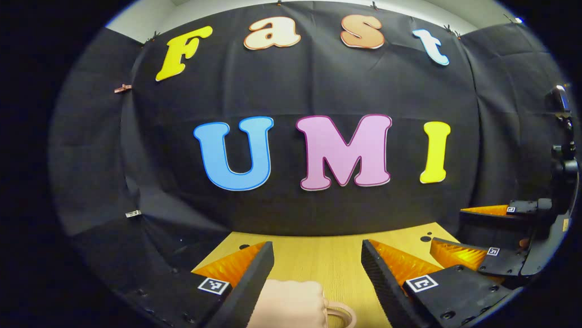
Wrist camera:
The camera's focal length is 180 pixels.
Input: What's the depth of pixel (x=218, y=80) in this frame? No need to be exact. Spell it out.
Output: sixty-four centimetres
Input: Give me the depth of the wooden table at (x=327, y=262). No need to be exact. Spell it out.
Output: sixty-three centimetres
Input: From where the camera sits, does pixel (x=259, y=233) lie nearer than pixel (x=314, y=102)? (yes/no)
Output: no
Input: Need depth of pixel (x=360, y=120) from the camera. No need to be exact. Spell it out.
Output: sixty-two centimetres
